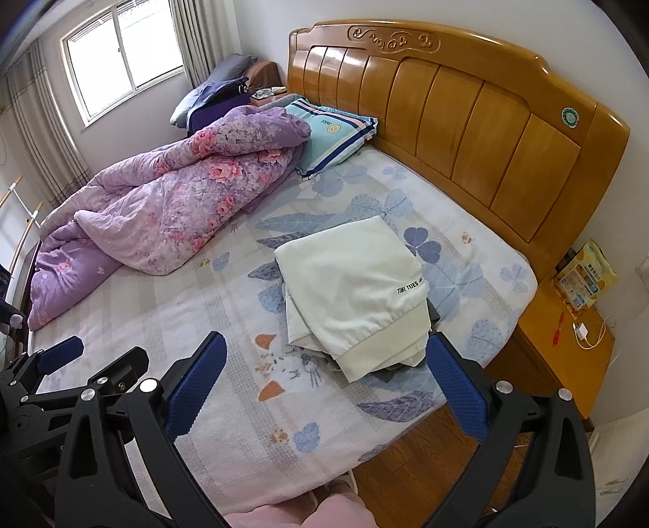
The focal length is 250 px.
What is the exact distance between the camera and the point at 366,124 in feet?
3.16

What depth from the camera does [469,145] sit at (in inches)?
25.91

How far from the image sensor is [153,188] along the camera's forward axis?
0.81m

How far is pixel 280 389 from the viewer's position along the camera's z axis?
535mm

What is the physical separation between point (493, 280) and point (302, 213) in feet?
2.14

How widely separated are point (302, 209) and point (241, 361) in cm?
54.3

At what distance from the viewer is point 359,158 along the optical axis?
3.293ft

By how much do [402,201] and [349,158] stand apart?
32.8cm

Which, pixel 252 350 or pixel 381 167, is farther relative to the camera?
pixel 381 167

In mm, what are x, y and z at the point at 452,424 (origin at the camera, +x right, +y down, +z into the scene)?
(543, 675, 836)

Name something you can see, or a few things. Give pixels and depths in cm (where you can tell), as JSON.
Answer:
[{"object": "nightstand", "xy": [568, 353]}, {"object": "cream garment", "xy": [349, 288], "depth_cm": 52.7}]

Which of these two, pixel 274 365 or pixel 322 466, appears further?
pixel 274 365

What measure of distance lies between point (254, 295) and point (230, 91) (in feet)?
6.26

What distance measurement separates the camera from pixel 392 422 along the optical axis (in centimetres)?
47.3

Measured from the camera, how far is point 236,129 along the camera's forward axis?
0.74 metres

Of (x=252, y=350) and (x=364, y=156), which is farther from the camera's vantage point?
(x=364, y=156)

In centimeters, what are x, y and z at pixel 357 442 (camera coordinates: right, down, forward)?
(7.0, 38.4, 45.5)

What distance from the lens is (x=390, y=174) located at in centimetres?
92.5
